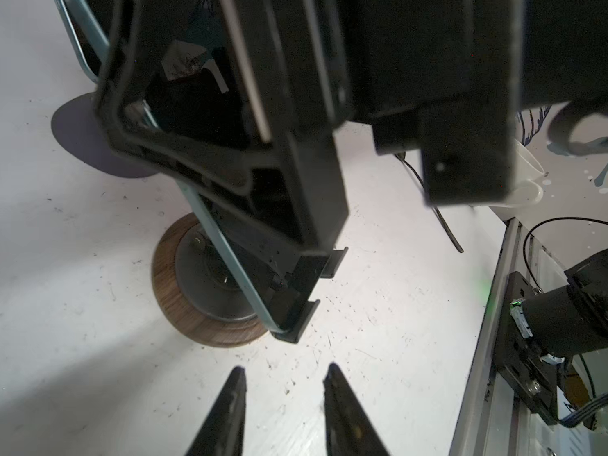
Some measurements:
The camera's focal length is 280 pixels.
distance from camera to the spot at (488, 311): 35.3cm
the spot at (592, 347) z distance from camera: 30.4cm
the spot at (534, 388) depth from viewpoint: 29.0cm
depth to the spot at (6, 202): 14.1cm
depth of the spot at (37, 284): 13.2cm
